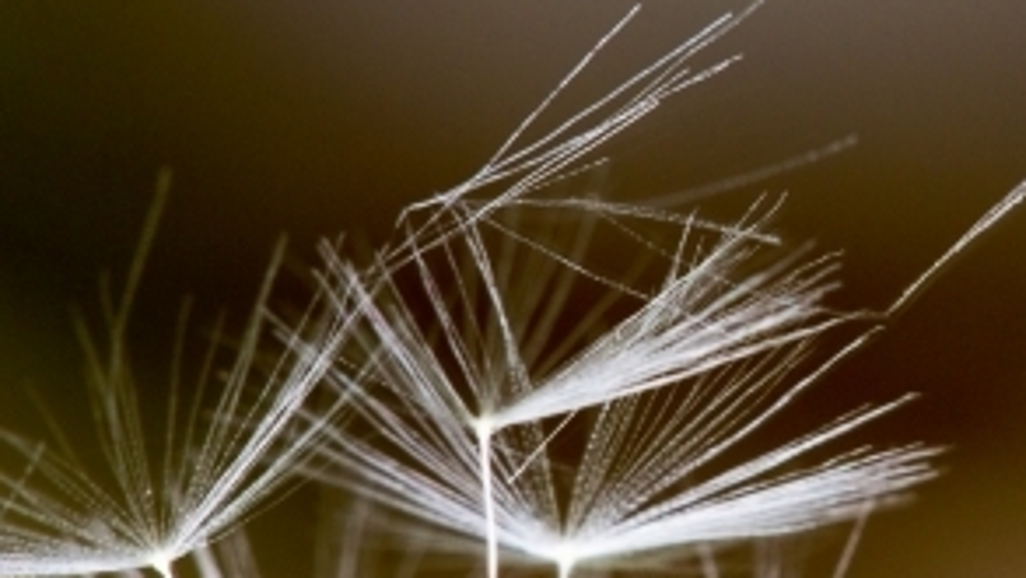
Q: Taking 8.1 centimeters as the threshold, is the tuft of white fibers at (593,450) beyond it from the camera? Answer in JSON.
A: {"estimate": false}
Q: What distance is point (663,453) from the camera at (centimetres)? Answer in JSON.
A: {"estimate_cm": 6}
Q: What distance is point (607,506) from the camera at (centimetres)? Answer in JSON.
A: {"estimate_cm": 6}
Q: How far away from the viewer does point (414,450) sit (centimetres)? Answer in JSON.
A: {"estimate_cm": 6}
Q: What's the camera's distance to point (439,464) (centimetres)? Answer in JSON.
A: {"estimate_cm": 6}
